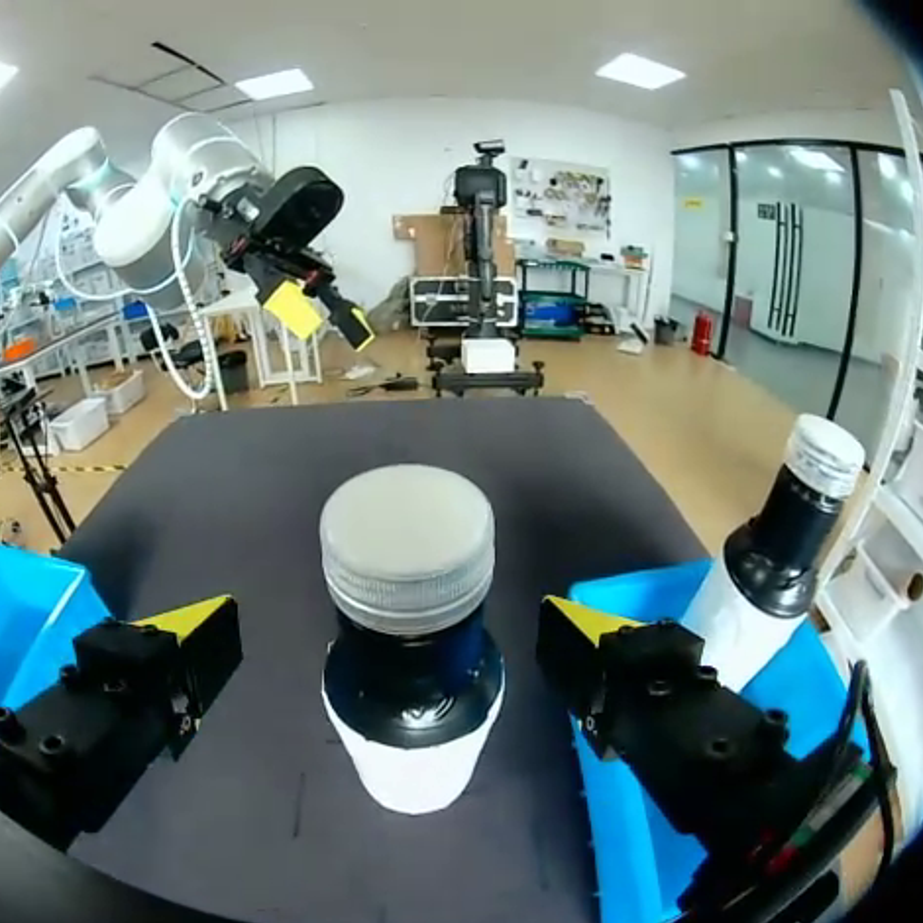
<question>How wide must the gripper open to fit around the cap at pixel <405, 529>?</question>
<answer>36 millimeters</answer>
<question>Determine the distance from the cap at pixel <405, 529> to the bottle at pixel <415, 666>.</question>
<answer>37 millimeters</answer>
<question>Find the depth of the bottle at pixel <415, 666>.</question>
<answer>93 millimeters</answer>
